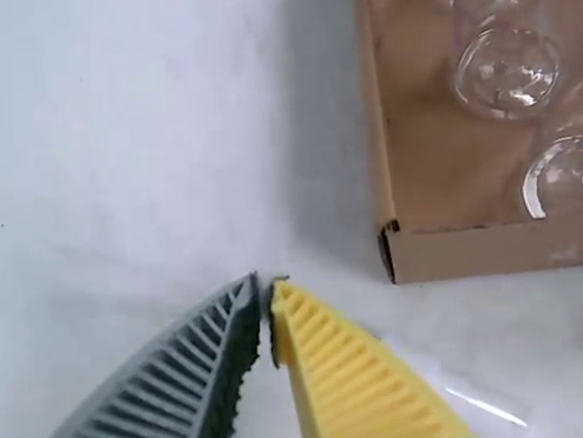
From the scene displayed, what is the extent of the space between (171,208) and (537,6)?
152mm

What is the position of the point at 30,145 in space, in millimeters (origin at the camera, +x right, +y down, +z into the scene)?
(-110, -31, 226)

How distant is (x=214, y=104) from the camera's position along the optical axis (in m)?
0.21

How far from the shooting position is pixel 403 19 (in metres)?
0.20

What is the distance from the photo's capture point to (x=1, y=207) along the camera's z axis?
0.22 metres

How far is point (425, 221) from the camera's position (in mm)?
173

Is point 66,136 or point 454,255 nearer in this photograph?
point 454,255

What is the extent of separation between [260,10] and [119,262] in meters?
0.12

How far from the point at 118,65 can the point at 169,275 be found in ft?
0.34

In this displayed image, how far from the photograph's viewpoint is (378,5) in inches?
8.27

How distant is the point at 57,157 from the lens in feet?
0.72

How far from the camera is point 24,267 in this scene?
20.3cm

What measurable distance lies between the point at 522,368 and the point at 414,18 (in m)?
0.13

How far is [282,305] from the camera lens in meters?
0.12

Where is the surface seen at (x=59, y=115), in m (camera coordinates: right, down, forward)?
(-0.099, -0.045, 0.229)

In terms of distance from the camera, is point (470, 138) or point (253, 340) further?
point (470, 138)

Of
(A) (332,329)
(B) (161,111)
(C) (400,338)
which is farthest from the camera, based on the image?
(B) (161,111)

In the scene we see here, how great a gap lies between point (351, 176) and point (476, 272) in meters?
0.05

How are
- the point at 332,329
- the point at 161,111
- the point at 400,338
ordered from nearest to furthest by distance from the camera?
the point at 332,329 < the point at 400,338 < the point at 161,111

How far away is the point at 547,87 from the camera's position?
17.9cm

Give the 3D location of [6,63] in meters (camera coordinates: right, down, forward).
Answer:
(-0.133, -0.073, 0.250)

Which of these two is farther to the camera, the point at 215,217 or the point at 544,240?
the point at 215,217
